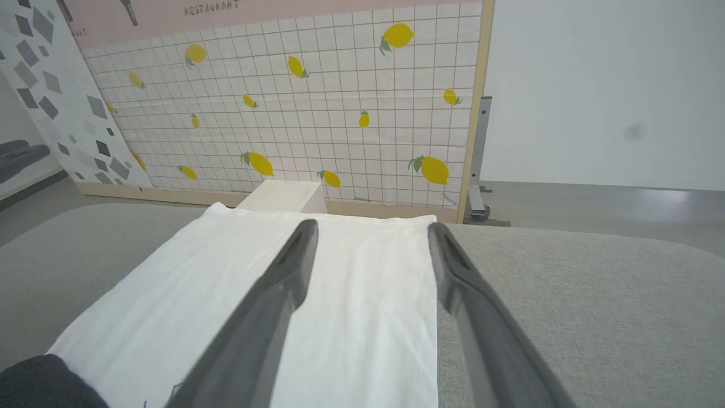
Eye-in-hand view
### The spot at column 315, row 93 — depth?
80.5 cm.

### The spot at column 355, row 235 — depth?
37.0 cm.

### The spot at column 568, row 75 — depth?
77.0 cm.

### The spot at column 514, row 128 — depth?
88.5 cm.

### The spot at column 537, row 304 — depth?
25.8 cm.

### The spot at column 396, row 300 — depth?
26.9 cm.

